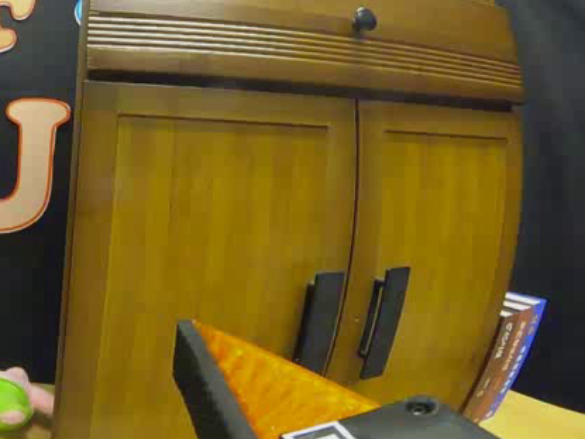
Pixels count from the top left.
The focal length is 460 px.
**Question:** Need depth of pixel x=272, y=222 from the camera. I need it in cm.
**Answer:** 44.1 cm

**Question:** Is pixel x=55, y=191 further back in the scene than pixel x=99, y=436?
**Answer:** yep

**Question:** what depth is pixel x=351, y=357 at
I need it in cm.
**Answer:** 49.3 cm

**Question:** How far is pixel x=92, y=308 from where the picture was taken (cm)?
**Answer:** 37.7 cm

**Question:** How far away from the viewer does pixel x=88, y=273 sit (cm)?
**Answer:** 37.0 cm

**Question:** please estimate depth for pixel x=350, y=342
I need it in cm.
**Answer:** 48.9 cm

